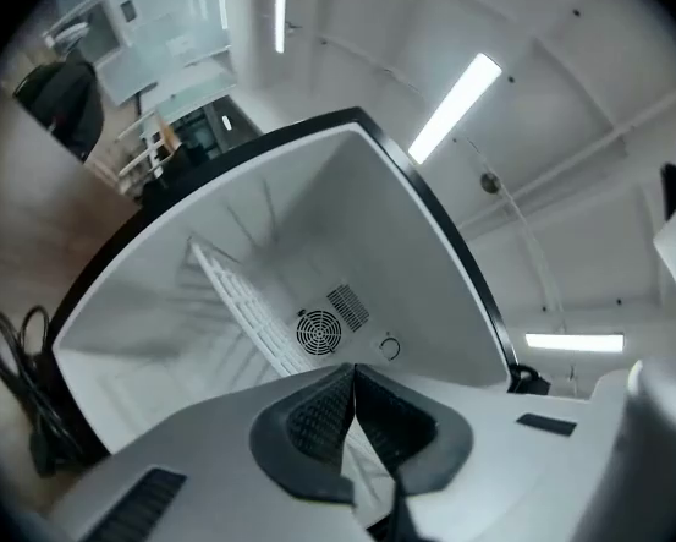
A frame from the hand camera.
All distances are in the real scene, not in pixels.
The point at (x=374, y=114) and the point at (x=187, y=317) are 138.0 inches apart.
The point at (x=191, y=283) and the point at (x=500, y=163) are 105.1 inches apart.
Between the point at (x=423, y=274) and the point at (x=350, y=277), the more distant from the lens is the point at (x=350, y=277).
